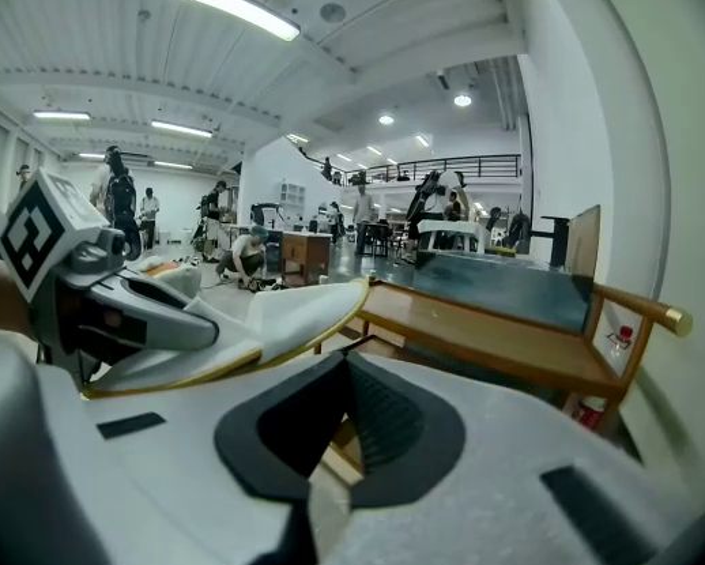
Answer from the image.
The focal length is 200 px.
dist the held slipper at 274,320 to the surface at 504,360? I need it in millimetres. 328 mm.
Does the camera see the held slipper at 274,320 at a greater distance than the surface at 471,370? No.
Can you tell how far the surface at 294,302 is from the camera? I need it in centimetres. 21.3 cm.
